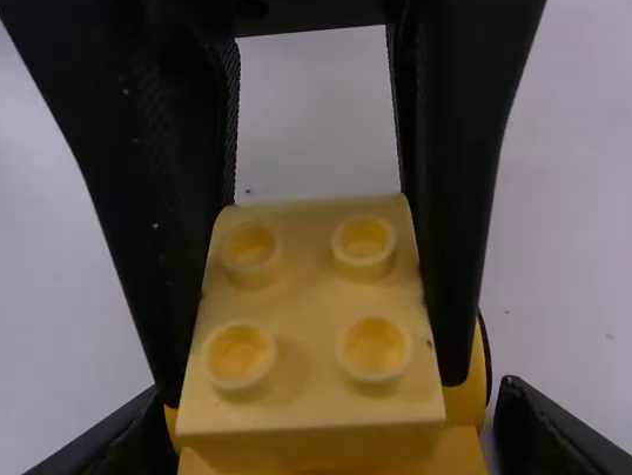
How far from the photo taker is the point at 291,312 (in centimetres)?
6.7

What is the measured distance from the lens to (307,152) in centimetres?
16.6

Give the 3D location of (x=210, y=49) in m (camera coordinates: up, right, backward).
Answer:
(0.038, -0.021, -0.094)

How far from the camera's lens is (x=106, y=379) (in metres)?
0.112

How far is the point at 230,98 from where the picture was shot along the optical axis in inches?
4.02

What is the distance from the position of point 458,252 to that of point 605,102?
16.0 centimetres

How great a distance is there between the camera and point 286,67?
0.207 m

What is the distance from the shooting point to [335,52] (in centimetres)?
21.4

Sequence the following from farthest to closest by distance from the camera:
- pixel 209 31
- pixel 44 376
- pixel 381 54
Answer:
1. pixel 381 54
2. pixel 44 376
3. pixel 209 31

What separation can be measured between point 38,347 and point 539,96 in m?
0.192

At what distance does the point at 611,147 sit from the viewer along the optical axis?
0.158 meters

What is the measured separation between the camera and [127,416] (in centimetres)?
7.7

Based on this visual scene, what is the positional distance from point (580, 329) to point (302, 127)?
116mm

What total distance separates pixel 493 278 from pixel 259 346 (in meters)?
0.083

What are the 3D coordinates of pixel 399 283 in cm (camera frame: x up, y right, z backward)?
(-0.7, 1.3, -6.8)

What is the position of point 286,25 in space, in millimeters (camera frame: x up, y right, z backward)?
(50, -7, -108)

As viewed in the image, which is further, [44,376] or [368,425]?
[44,376]

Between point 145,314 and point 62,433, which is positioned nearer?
point 145,314

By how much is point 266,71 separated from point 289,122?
43 mm

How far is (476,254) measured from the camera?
0.061m

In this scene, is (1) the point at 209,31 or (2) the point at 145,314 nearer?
(2) the point at 145,314

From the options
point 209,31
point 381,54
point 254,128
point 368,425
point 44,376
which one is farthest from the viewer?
point 381,54

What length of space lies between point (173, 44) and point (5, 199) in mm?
117
